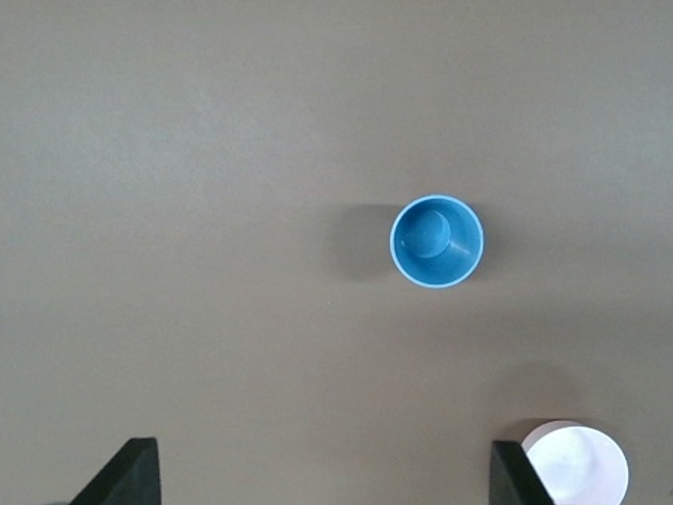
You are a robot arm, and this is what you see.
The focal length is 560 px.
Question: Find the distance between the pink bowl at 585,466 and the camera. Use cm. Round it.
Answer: The pink bowl at 585,466 sits about 61 cm away.

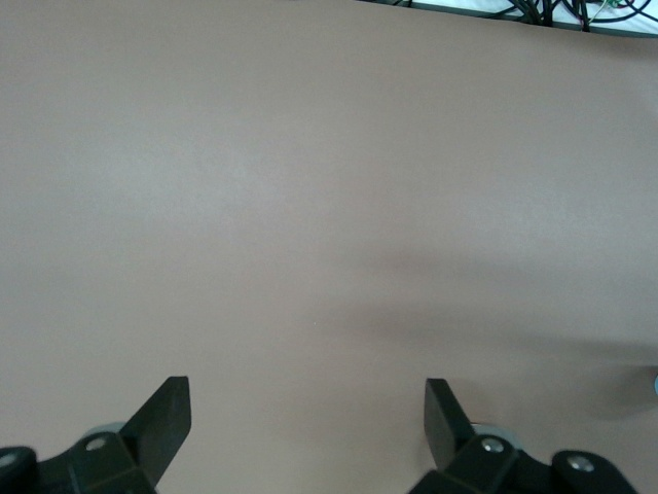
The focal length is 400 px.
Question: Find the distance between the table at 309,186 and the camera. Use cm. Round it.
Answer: The table at 309,186 sits about 59 cm away.

